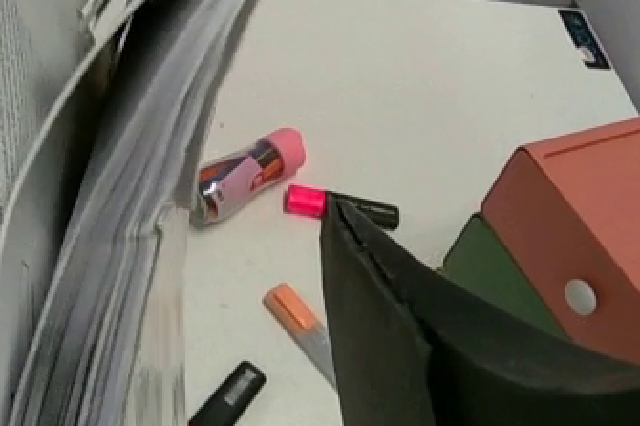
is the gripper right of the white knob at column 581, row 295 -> no
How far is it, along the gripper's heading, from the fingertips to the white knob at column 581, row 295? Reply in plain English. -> About 126 mm along the axis.
